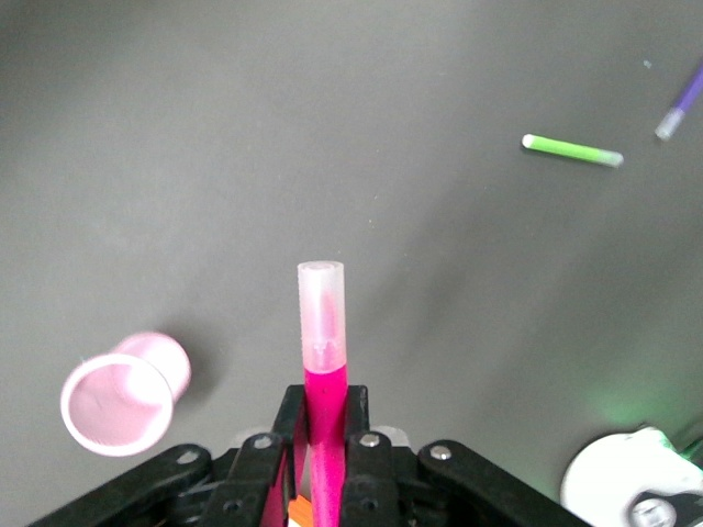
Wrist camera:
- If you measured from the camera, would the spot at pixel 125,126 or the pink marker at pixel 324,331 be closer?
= pink marker at pixel 324,331
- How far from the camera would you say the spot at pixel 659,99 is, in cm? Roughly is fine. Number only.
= 54
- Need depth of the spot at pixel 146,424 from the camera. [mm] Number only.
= 407
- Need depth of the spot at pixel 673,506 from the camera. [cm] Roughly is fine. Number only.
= 47
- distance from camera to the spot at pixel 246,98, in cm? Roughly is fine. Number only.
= 46
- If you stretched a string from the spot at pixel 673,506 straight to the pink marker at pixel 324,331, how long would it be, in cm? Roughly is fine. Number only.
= 54
